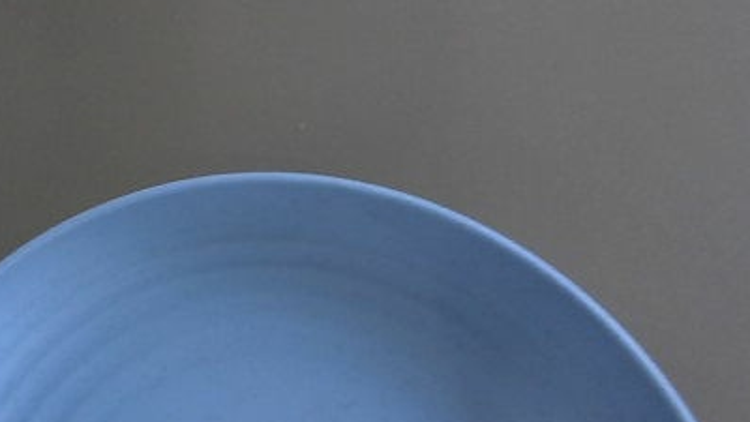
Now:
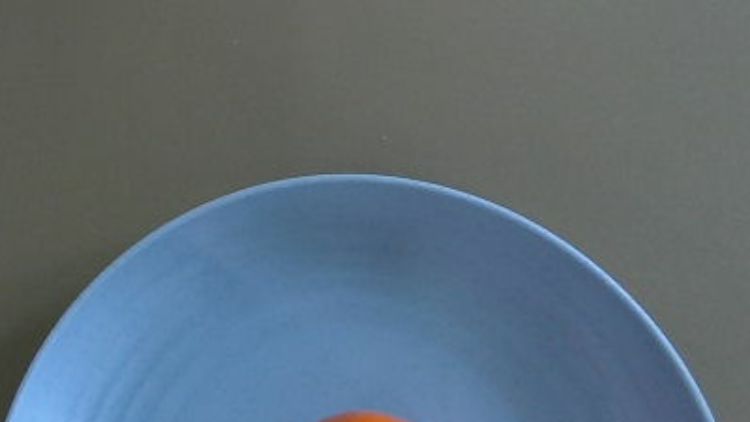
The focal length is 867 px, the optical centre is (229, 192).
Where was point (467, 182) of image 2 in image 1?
[407, 176]
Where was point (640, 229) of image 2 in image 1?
[617, 225]
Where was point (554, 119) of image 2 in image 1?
[509, 95]
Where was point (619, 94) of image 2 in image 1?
[587, 62]
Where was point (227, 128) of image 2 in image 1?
[118, 121]
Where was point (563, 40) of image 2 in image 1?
out of view
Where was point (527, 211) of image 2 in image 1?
[481, 207]
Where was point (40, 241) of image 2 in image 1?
out of view
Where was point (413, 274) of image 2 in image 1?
[343, 291]
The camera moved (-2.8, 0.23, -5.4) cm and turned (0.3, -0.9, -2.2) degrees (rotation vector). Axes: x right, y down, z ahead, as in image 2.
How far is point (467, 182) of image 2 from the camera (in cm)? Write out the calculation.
In image 1: (407, 176)
Lens distortion: small
Corrected for the turn = (407, 176) rotated by (-0.3, 0.9, 2.2) degrees = (422, 188)
Disparity in x = 422 - 467 = -45 px
Pixels from centre = 422 - 229 = 193 px
Depth = (focal length * move right - pixels from centre * move ahead) / disparity = (867 * (-2.8) - 193 * (-5.4)) / (-45) = (-2427.6 - (-1042.2)) / (-45) = -1385.4 / (-45) = 30.8 cm
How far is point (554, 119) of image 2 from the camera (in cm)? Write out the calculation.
In image 1: (509, 95)
Lens distortion: small
Corrected for the turn = (509, 95) rotated by (-0.3, 0.9, 2.2) degrees = (527, 110)
Disparity in x = 527 - 554 = -27 px
Pixels from centre = 527 - 229 = 298 px
Depth = (focal length * move right - pixels from centre * move ahead) / disparity = (867 * (-2.8) - 298 * (-5.4)) / (-27) = (-2427.6 - (-1609.2)) / (-27) = -818.4 / (-27) = 30.3 cm
